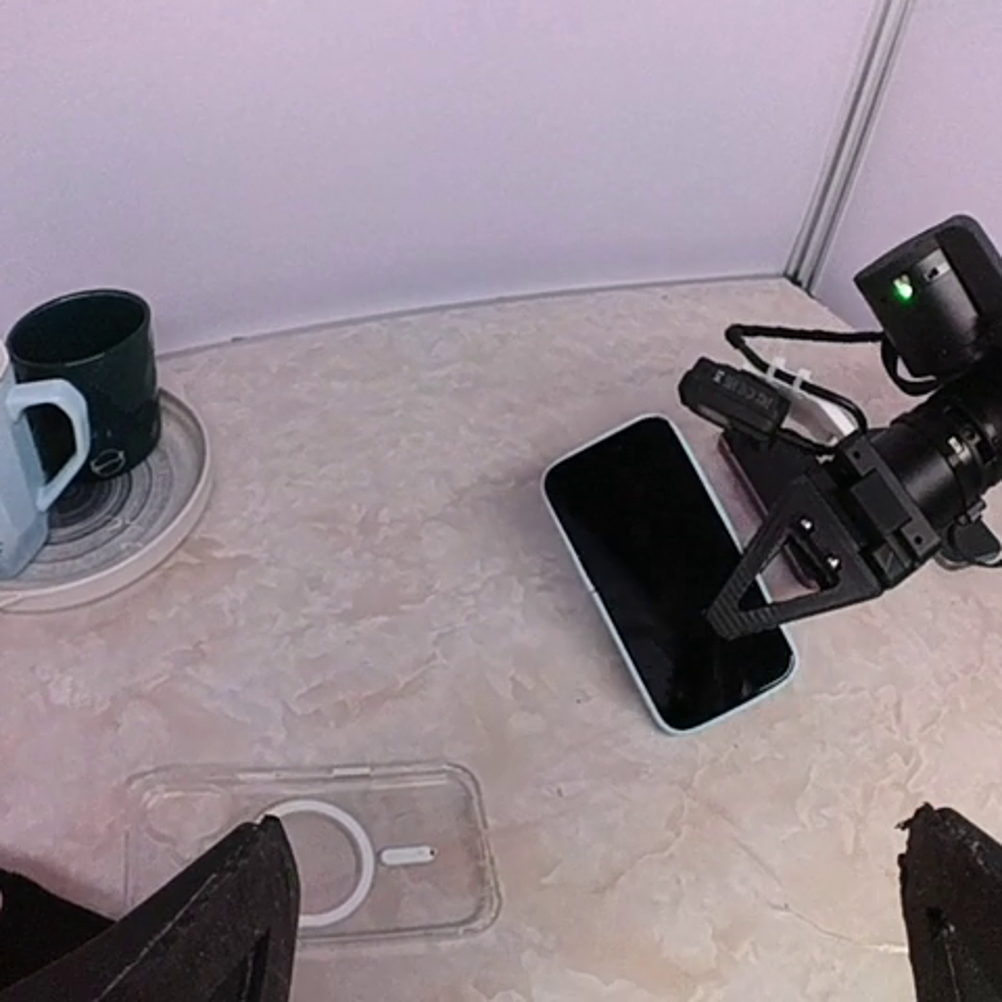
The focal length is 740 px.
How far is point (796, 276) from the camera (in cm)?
86.4
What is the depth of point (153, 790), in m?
0.26
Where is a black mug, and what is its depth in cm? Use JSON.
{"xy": [49, 345], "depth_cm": 35.9}
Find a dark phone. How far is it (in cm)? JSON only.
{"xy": [633, 502], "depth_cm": 36.5}
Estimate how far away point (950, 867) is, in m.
0.08
